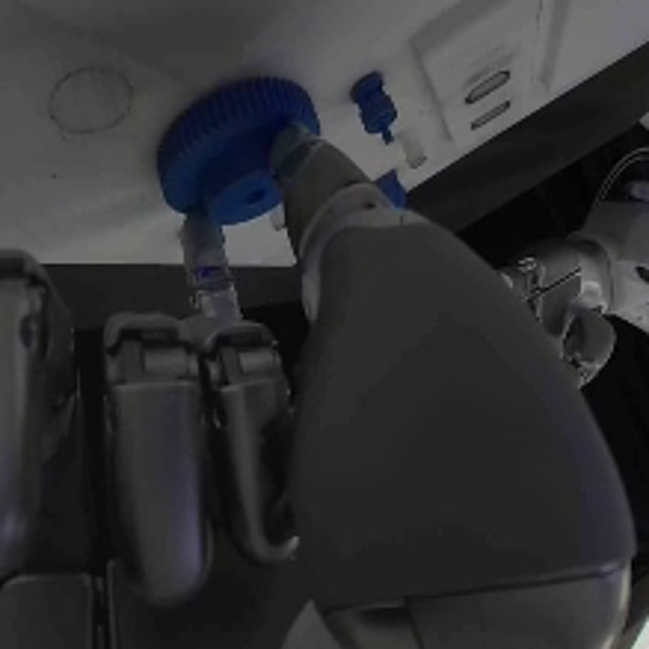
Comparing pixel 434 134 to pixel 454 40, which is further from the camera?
pixel 434 134

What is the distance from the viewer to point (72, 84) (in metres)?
0.080

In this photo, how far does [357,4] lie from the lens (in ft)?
0.332

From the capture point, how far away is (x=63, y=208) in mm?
124

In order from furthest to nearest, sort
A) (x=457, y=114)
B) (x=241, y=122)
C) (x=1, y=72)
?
1. (x=457, y=114)
2. (x=241, y=122)
3. (x=1, y=72)

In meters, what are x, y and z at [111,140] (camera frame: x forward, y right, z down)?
(0.107, -0.065, -0.044)

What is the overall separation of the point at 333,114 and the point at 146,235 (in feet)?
0.317

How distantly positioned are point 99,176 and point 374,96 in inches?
4.02

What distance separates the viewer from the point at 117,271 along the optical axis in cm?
19.2

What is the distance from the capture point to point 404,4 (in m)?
0.109

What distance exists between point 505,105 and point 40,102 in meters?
0.221

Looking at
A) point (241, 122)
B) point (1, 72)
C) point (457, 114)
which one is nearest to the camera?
point (1, 72)

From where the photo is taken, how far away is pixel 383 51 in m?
0.129

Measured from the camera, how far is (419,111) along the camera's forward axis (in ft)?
0.602

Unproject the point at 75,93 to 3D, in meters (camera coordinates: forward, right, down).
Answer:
(0.083, -0.064, -0.046)

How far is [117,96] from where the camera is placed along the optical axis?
0.092 metres

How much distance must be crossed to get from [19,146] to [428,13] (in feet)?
0.433

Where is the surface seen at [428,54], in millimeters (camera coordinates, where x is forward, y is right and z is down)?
(129, 38, -77)

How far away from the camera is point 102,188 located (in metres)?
0.126

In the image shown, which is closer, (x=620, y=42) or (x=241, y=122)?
(x=241, y=122)

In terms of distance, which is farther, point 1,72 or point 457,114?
point 457,114

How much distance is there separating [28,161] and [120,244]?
77 millimetres

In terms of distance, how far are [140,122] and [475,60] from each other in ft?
0.425
